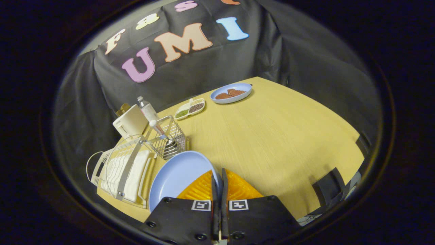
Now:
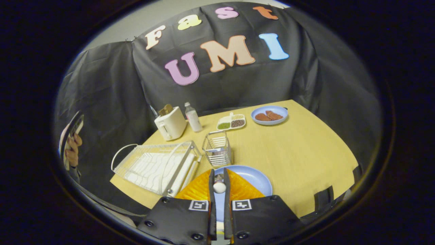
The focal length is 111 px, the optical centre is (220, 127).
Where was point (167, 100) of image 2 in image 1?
[127, 100]
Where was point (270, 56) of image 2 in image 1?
[228, 38]
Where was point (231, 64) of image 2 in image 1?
[186, 51]
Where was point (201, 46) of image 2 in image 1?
[155, 39]
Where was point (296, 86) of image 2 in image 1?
[260, 63]
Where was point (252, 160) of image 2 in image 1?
[213, 145]
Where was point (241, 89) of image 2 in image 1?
[200, 74]
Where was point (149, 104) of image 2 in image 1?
[112, 109]
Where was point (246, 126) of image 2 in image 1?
[206, 109]
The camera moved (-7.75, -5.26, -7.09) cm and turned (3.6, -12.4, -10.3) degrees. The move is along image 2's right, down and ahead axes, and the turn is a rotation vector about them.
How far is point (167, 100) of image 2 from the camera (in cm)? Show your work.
In image 1: (127, 100)
Lens distortion: too large to triangulate
Depth by eye: about 97.8 cm
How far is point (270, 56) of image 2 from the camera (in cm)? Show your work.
In image 1: (228, 38)
Lens distortion: too large to triangulate
Depth by eye: about 59.1 cm
